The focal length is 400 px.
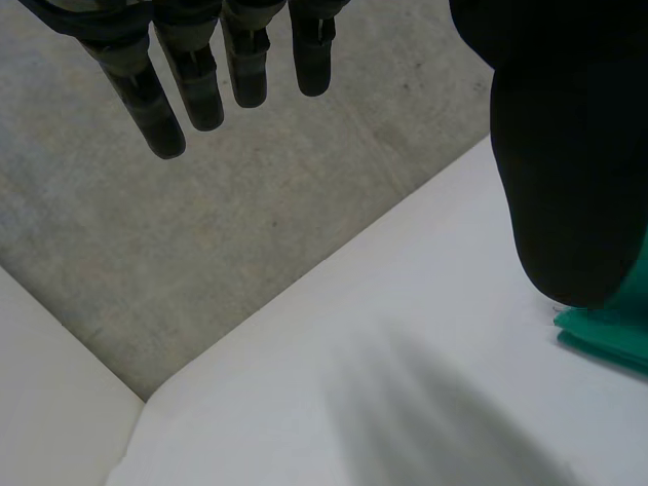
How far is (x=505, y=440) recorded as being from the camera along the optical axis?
0.723ft

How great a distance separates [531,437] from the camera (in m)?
0.213

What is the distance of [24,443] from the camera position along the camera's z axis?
431mm

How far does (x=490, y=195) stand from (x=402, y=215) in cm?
16.5

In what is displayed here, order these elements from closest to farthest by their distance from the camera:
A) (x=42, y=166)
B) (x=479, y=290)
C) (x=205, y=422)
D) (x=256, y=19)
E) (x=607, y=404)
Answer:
(x=256, y=19) < (x=607, y=404) < (x=479, y=290) < (x=205, y=422) < (x=42, y=166)

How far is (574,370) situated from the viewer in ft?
0.754

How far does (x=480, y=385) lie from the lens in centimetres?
26.3

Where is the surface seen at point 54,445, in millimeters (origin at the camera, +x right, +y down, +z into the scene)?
(-311, 234, 461)

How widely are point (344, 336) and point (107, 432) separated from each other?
14.72 inches

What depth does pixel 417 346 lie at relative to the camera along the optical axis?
0.336 metres

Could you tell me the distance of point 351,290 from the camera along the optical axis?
51.2 cm

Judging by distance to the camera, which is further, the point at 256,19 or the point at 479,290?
the point at 479,290

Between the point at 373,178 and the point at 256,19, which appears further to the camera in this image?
the point at 373,178

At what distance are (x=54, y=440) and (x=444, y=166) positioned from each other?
0.679 meters

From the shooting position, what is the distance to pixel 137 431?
57.1cm

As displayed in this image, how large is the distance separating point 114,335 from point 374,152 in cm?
52.2

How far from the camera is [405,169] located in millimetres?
690

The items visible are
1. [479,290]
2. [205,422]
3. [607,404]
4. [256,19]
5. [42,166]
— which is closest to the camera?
[256,19]

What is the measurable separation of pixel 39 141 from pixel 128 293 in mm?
256

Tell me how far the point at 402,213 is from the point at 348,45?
27.6cm

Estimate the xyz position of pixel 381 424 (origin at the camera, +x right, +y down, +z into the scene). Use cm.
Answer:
(4.1, 13.1, 28.7)

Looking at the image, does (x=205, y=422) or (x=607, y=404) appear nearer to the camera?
(x=607, y=404)

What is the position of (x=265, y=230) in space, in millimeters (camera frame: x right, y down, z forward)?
(-96, -20, 666)
